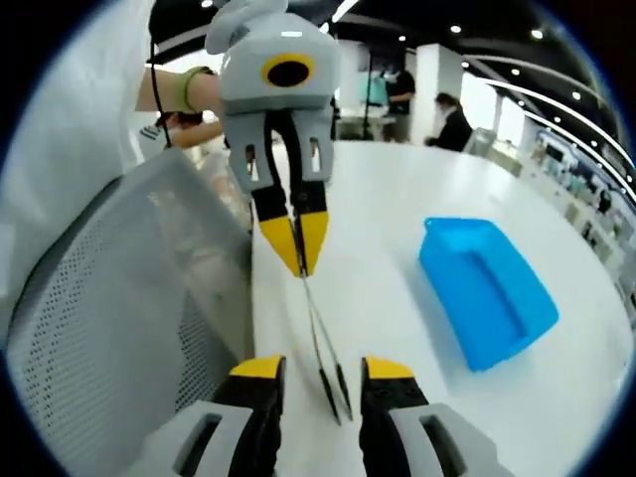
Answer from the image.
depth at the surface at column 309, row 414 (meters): 0.121
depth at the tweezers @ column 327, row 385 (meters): 0.139
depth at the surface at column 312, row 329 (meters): 0.176
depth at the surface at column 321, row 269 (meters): 0.228
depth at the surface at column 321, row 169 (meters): 0.144
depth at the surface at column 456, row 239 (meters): 0.228
